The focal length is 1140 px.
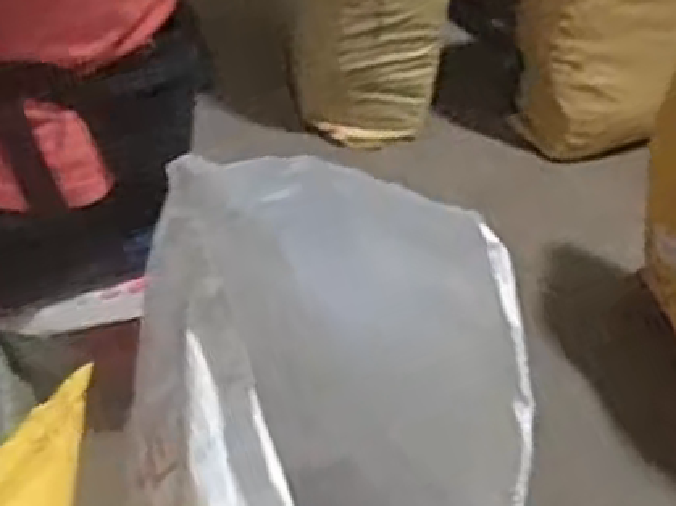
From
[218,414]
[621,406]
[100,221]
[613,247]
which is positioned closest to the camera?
[218,414]

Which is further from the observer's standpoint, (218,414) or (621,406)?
(621,406)

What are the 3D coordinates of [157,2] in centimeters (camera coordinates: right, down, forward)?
(-12.6, -17.5, 78.2)

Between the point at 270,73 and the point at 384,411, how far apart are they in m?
1.04

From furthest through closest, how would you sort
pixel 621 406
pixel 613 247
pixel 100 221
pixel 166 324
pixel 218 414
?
1. pixel 613 247
2. pixel 621 406
3. pixel 100 221
4. pixel 166 324
5. pixel 218 414

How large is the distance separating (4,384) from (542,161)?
1.23 meters

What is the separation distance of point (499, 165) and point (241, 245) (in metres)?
1.00

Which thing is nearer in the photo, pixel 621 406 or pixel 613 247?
pixel 621 406

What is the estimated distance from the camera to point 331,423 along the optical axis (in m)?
0.92

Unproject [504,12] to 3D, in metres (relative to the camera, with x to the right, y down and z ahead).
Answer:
(0.301, -0.437, 2.034)

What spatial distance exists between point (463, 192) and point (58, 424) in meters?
1.26

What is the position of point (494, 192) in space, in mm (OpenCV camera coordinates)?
(246, -96, 1788)

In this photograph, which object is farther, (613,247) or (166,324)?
(613,247)

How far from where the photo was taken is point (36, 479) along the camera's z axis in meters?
0.58

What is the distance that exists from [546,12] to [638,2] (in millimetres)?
147

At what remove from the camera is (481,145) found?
176.9 centimetres

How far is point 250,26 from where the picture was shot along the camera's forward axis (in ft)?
5.89

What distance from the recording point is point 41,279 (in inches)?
33.08

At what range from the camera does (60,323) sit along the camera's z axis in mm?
864

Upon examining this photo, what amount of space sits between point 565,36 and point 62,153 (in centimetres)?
108.6

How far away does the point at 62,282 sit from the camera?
2.784ft

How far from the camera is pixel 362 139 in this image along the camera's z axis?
1815 millimetres

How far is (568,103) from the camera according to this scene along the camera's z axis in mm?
1724
